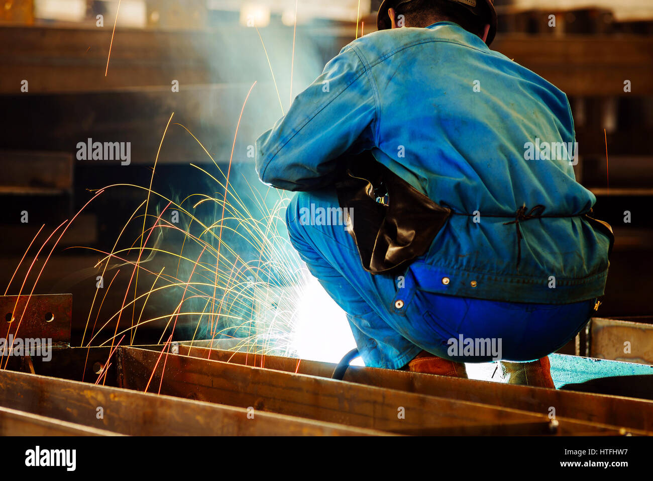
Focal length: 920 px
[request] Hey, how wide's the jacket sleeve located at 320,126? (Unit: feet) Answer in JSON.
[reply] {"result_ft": 0.6}
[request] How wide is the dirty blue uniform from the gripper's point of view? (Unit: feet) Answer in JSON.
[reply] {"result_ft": 2.2}
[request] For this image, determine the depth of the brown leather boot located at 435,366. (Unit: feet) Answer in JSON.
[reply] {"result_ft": 7.2}
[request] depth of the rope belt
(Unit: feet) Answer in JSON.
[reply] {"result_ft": 6.5}
